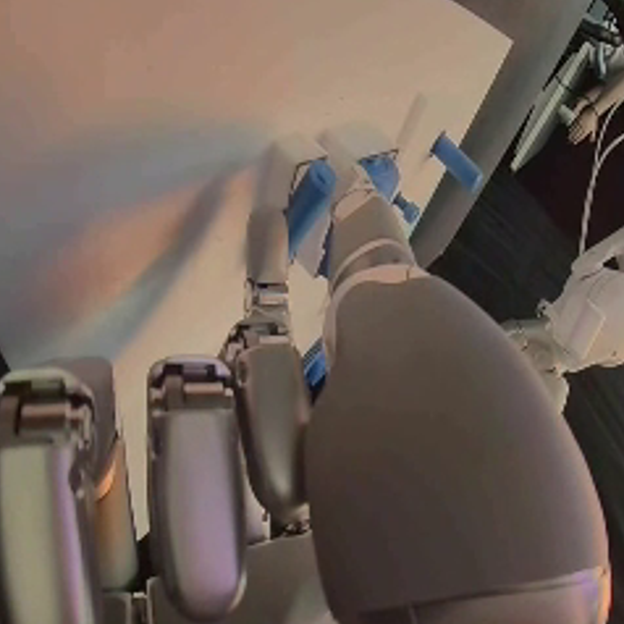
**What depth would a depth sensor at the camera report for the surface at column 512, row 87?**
Approximately 36.7 cm.

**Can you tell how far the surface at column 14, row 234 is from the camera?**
About 7.2 cm.

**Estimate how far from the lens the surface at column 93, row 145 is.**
Approximately 7.8 cm.

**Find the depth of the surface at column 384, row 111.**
Around 17.9 cm.

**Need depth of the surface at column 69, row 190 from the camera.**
The depth is 7.9 cm.

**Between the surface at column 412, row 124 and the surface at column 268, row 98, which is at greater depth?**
The more distant is the surface at column 412, row 124.

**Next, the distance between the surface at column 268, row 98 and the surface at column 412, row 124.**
~12.7 cm

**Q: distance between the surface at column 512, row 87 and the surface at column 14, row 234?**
About 48.8 cm.

